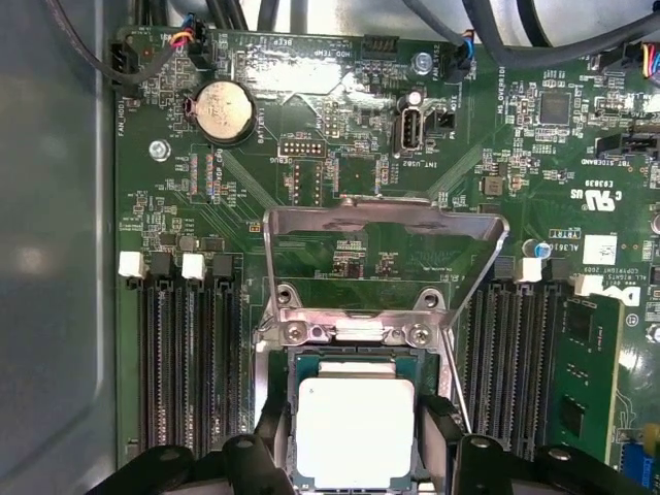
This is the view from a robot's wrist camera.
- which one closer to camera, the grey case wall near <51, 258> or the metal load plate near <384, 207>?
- the metal load plate
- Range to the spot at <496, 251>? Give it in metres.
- 0.106 m
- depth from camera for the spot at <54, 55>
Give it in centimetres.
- 11.7 cm
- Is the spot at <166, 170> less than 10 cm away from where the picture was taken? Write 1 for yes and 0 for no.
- 0
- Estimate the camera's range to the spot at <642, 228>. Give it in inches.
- 6.3 in
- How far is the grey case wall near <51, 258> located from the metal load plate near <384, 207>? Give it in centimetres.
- 9.8 cm
